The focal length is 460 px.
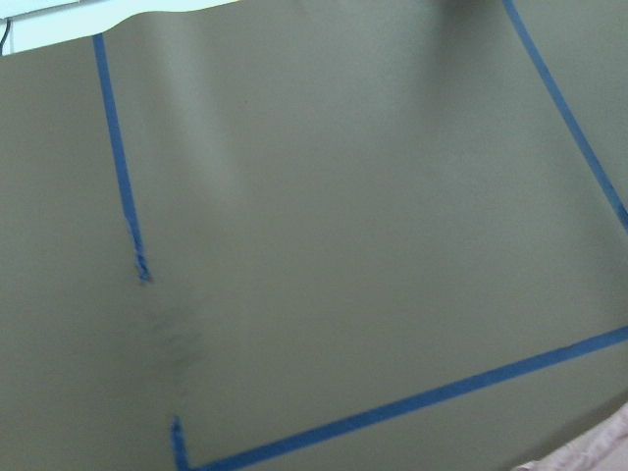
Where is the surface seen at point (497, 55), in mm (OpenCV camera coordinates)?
(173, -173, 432)

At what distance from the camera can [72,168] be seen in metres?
0.399

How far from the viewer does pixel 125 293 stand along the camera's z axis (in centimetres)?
36.4

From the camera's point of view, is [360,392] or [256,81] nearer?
[360,392]

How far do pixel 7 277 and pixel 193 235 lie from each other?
0.153 meters

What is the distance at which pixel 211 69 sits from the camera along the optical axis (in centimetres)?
43.0

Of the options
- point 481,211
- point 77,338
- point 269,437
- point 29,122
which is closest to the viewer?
point 269,437

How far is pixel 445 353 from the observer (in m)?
0.347

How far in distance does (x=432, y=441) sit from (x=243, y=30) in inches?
15.62

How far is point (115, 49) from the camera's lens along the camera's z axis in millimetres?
438

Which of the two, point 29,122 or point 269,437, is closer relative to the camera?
point 269,437

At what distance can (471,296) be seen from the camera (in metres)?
0.361

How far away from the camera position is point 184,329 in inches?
13.97

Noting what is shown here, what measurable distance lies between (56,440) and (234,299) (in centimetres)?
16.2

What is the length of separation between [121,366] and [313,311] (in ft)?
0.498

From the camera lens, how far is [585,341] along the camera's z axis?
35.0 cm

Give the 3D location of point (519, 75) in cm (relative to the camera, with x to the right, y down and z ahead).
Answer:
(19.1, -15.2, 42.5)

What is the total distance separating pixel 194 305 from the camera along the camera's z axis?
36.0 centimetres

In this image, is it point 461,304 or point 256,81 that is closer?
point 461,304

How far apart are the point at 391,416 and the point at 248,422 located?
0.341 ft

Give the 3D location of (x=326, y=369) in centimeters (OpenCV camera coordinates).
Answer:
(0.9, 9.9, 34.4)

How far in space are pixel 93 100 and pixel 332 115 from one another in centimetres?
22.0

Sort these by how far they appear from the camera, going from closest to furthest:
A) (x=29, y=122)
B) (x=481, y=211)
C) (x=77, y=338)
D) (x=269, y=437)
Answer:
(x=269, y=437) < (x=77, y=338) < (x=481, y=211) < (x=29, y=122)
